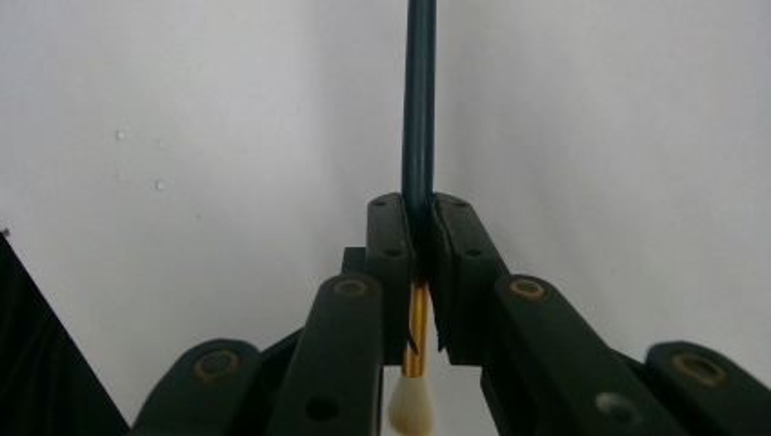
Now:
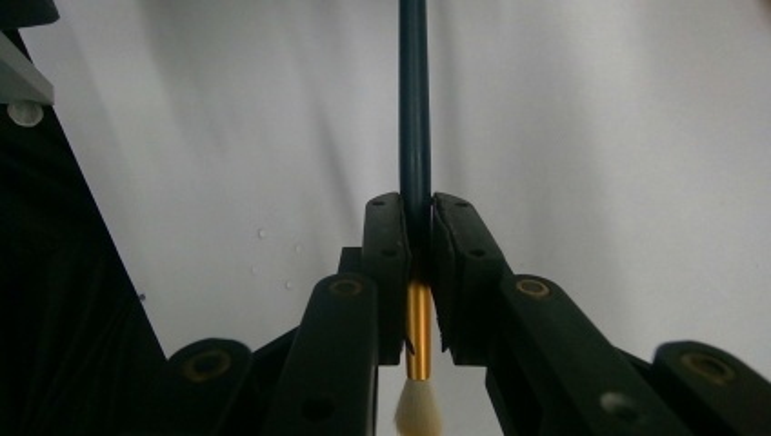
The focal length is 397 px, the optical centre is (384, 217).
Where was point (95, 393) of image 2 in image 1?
[34, 398]
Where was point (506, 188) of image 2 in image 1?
[366, 23]
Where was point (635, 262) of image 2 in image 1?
[534, 77]
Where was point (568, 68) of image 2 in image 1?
out of view
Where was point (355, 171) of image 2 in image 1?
[200, 41]
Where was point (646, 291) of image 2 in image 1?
[556, 108]
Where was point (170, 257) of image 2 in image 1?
[25, 178]
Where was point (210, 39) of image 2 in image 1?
out of view
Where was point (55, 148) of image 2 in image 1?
out of view
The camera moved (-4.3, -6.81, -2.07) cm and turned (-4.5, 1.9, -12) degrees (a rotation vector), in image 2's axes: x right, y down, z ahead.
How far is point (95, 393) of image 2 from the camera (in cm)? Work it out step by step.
Same point in image 1: (34, 398)
Lens distortion: small
Without the rotation = (34, 398) rotated by (4.5, -1.9, 12) degrees = (-8, 289)
Disparity in y = 289 - 393 = -104 px
Pixels from centre = 289 - 217 = 72 px
Depth = (focal length × move down - pixels from centre × move ahead) / disparity = (397 × (-6.81) - 72 × (-2.07)) / (-104) = (-2703.57 - (-149.04)) / (-104) = -2554.53 / (-104) = 24.6 cm
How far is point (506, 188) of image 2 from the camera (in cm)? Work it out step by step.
Same point in image 1: (366, 23)
Lens distortion: small
Without the rotation = (366, 23) rotated by (4.5, -1.9, 12) degrees = (398, -18)
Disparity in y = -18 - 188 = -206 px
Pixels from centre = -18 - 217 = -235 px
Depth = (focal length × move down - pixels from centre × move ahead) / disparity = (397 × (-6.81) - (-235) × (-2.07)) / (-206) = (-2703.57 - 486.45) / (-206) = -3190.02 / (-206) = 15.5 cm
